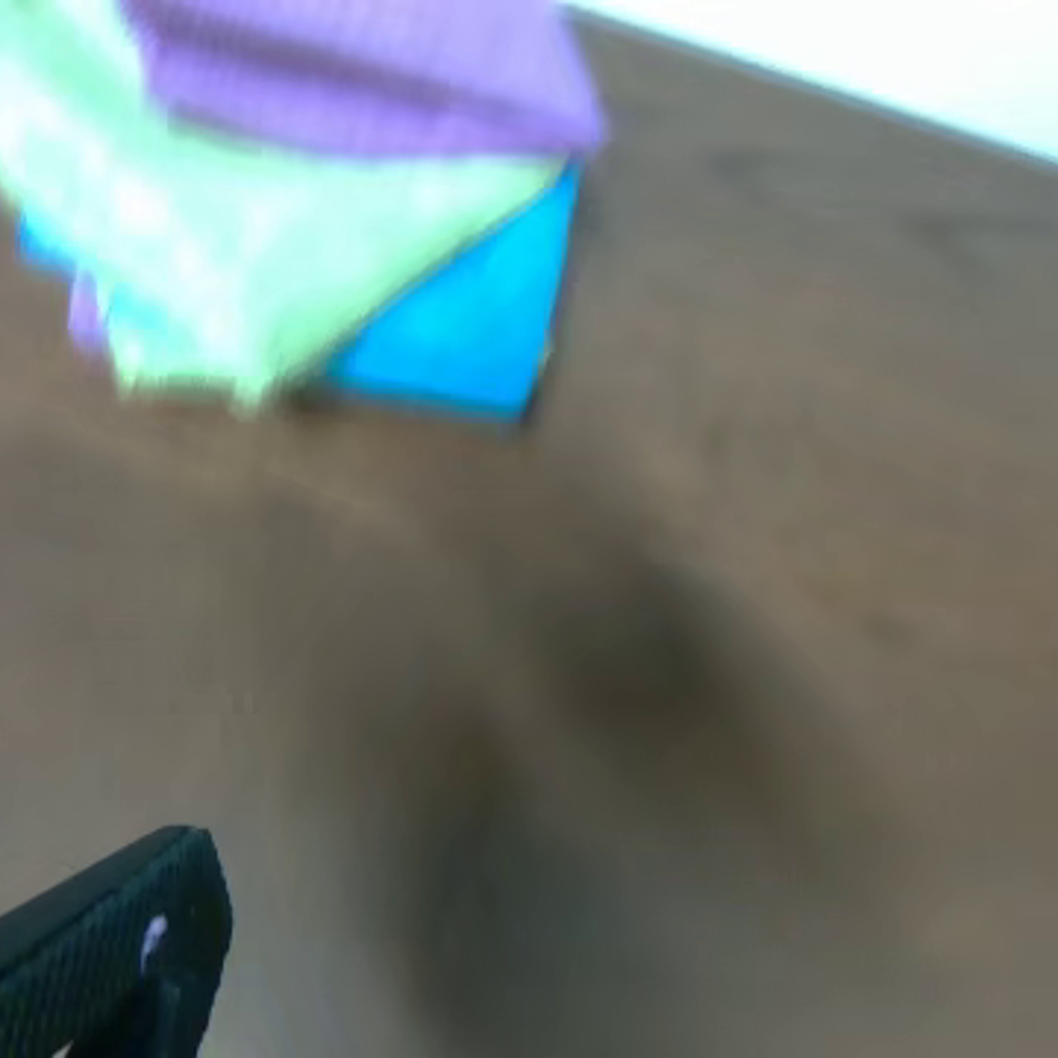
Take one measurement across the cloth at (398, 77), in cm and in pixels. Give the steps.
True size ≈ 13.5 cm
Edges: (148, 77), (589, 77)
Size in the image = 589 - 148 = 441 px
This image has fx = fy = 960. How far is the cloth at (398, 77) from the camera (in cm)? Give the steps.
Depth = focal length * true size / size in the image = 960 * 13.5 / 441 = 29.4 cm
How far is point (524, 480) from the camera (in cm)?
34.5
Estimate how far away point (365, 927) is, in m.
0.26
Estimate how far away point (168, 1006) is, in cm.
8.9
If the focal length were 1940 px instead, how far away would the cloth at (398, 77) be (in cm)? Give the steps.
Depth = focal length * true size / size in the image = 1940 * 13.5 / 441 = 59.4 cm
